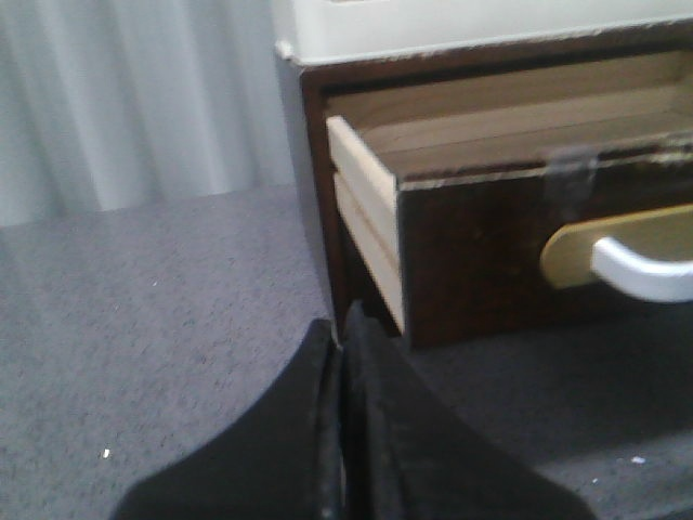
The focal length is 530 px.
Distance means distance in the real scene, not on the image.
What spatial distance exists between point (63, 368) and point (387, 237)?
1.085ft

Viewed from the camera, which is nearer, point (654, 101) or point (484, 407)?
point (484, 407)

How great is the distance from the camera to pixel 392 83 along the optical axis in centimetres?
34.2

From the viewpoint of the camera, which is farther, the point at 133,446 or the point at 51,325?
the point at 51,325

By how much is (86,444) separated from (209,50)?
0.543 meters

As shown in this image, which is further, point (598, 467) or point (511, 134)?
point (511, 134)

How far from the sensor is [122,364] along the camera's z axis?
419 millimetres

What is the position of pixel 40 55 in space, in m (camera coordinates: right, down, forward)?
(-0.394, -0.231, 0.687)

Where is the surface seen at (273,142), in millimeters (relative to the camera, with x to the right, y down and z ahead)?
(-111, -140, 795)

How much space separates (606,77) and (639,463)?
0.293 meters

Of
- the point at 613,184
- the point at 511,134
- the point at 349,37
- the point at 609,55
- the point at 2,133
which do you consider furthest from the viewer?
the point at 2,133

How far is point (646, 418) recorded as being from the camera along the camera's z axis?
314mm

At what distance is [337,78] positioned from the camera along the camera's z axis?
12.95 inches

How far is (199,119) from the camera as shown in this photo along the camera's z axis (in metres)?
0.757

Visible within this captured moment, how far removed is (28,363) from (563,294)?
0.416 meters

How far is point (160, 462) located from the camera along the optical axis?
1.053 ft

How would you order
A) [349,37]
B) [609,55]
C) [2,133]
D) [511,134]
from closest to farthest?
[349,37] → [609,55] → [511,134] → [2,133]

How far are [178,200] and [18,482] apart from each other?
1.691ft

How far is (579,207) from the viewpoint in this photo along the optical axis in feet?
0.663

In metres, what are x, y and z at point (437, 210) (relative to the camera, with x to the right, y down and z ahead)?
(0.033, -0.009, 0.191)

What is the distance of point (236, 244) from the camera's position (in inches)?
24.31

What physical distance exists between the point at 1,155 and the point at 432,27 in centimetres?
65.6

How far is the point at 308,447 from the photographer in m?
0.066
